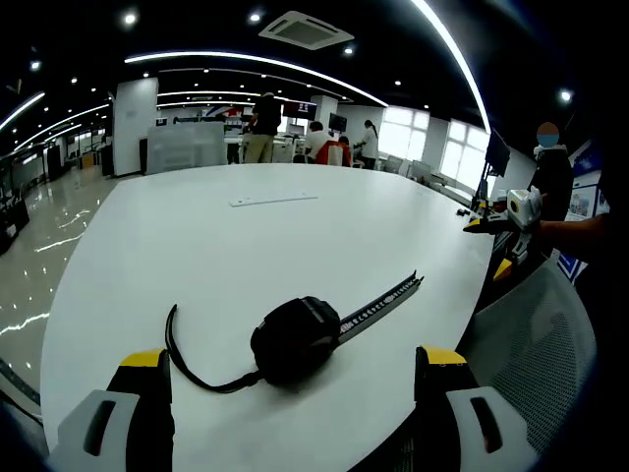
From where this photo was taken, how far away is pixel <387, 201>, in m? ~0.829 meters
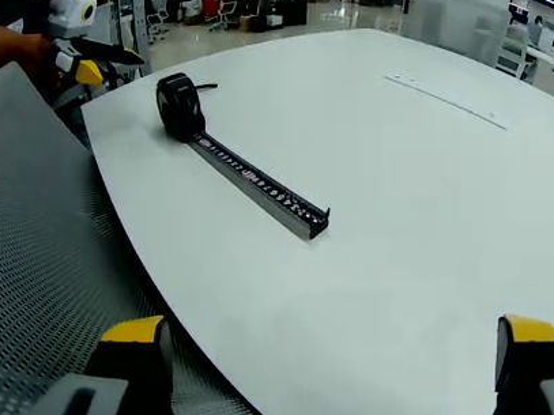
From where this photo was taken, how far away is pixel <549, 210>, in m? ~0.256 meters
